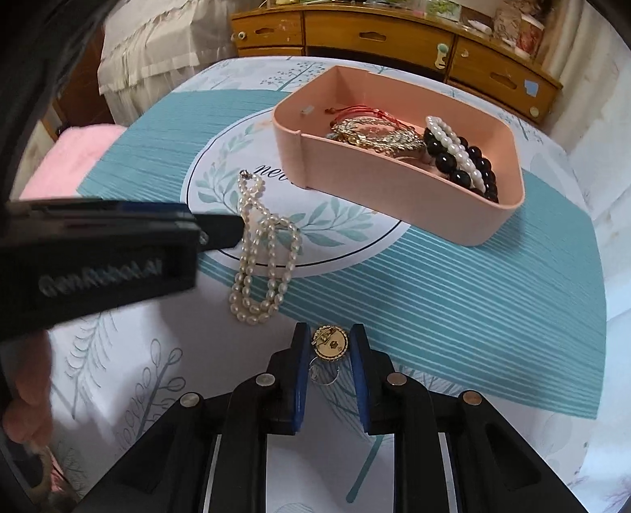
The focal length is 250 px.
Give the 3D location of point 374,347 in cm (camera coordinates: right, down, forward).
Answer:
(3.1, 4.9, 12.5)

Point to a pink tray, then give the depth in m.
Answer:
(399,196), 0.143 m

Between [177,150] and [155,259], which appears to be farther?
[177,150]

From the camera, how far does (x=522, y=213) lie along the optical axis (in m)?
0.161

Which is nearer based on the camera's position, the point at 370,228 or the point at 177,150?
the point at 370,228

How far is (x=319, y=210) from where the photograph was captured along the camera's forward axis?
6.62 inches

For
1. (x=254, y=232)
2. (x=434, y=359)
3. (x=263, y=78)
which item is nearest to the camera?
(x=434, y=359)

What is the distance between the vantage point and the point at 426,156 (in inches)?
6.47

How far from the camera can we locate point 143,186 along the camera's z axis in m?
0.203

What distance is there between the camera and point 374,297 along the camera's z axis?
0.138 meters

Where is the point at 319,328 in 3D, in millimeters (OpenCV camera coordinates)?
(2, 37, 126)

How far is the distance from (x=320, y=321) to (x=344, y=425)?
0.058 meters

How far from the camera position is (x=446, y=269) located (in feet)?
0.468

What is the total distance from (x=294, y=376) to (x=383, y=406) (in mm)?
32

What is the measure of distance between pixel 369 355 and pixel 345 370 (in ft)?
0.122

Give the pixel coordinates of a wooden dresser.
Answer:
(399, 37)

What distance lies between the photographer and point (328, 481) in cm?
9.1

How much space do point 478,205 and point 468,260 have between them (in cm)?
4.5

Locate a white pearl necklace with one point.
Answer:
[261,253]

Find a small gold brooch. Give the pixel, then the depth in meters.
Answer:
(330, 344), 0.121 meters

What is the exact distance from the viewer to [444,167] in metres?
0.143

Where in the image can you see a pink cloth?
(70, 155)
